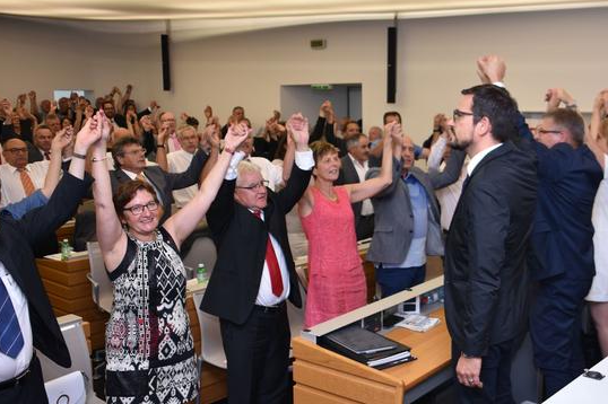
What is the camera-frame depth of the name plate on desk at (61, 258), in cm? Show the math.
Edge pixels: (44, 258), (87, 254)
Physical size across the line of sight: about 31.3 cm
Size in pixels = sqrt((87 - 44)^2 + (258 - 254)^2) = 43 px
Focal length: about 640 px
Distance from the camera = focal length * physical size / size in pixels = 640 * 31.3 / 43 = 465.9 cm
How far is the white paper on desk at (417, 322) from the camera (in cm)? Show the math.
Edge pixels: (395, 325), (439, 319)
Physical size across the line of sight: about 21.9 cm
Size in pixels = sqrt((439 - 395)^2 + (325 - 319)^2) = 44 px
Distance from the camera = focal length * physical size / size in pixels = 640 * 21.9 / 44 = 318.5 cm
